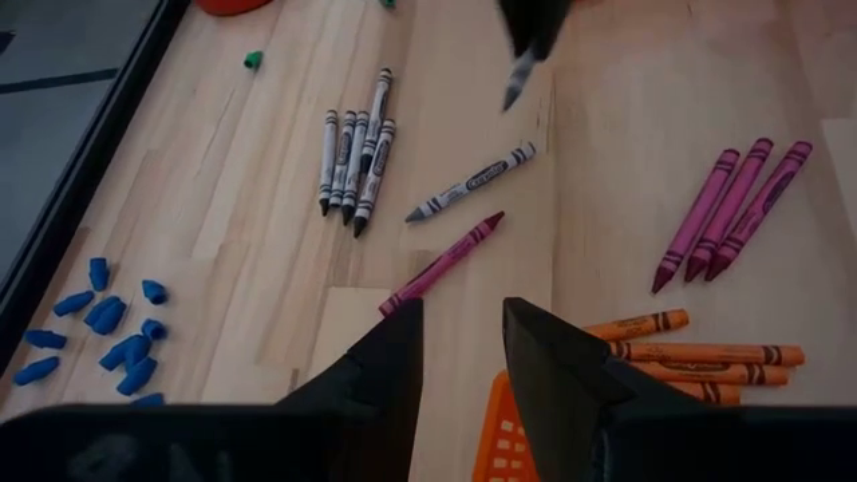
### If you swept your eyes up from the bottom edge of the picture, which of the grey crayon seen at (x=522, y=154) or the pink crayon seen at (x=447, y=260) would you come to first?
The pink crayon.

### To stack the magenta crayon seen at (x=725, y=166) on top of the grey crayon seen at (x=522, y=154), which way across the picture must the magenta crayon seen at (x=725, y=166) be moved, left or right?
Left.

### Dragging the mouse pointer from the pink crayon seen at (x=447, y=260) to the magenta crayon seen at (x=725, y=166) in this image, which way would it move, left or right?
Right.

